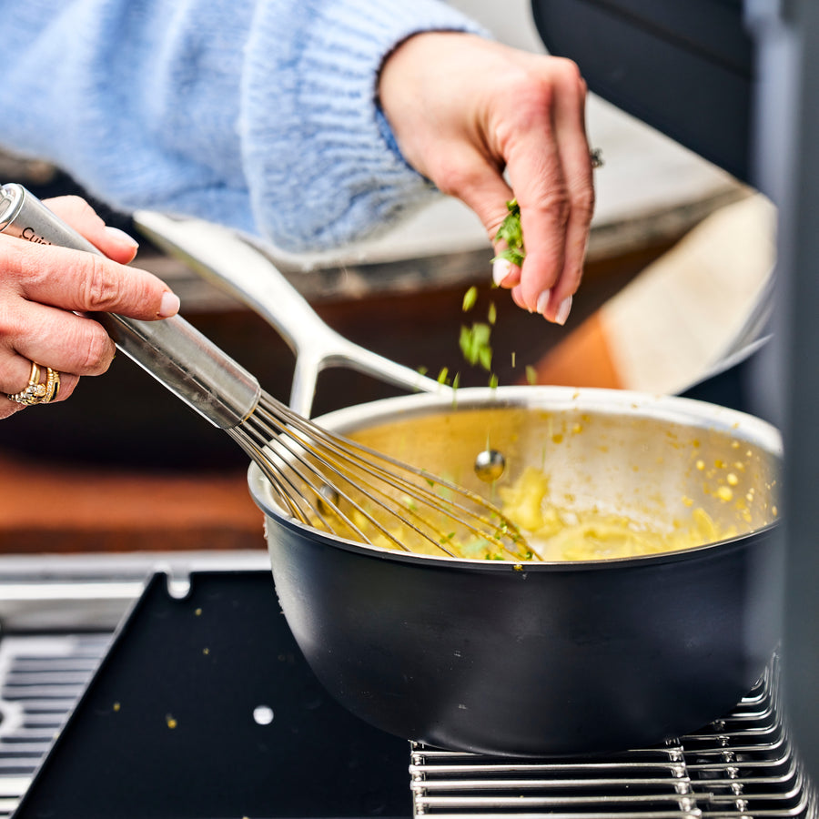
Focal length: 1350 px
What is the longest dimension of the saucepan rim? Measured end to end, the saucepan rim is approximately 222 mm.
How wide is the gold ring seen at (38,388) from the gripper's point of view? The width across the gold ring seen at (38,388) works out to 19 mm.
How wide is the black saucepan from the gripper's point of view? The real-world width of the black saucepan is close to 162 mm.
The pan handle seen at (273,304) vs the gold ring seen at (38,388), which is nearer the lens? Between the pan handle seen at (273,304) and the gold ring seen at (38,388), the one closer to the camera is the gold ring.
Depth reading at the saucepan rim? Looking through the camera, the saucepan rim is about 583 mm away.
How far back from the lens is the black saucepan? Seen from the camera, the black saucepan lies at a depth of 423 mm.
